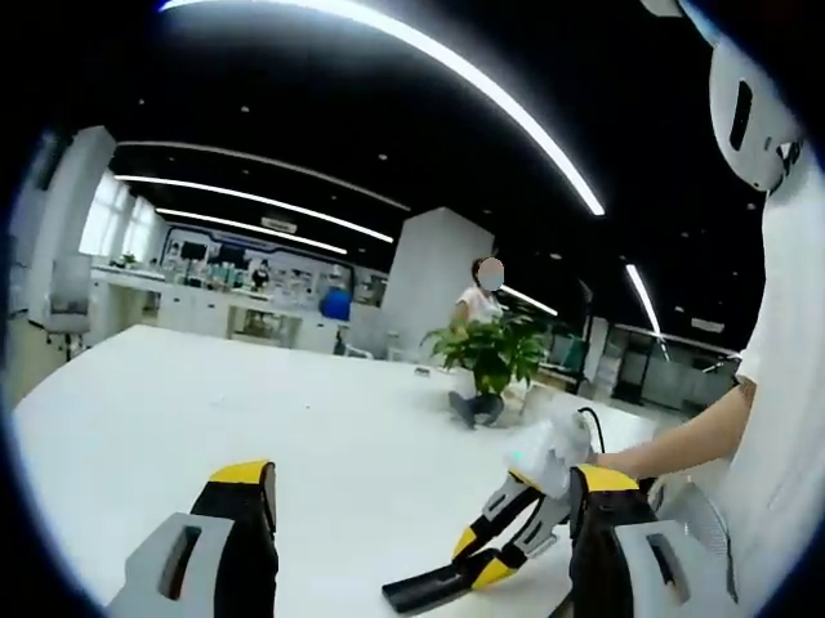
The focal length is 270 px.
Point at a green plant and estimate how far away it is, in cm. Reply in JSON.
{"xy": [503, 350], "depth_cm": 75.2}
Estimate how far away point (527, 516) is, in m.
0.338
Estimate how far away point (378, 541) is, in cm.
25.1
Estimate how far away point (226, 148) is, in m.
1.419
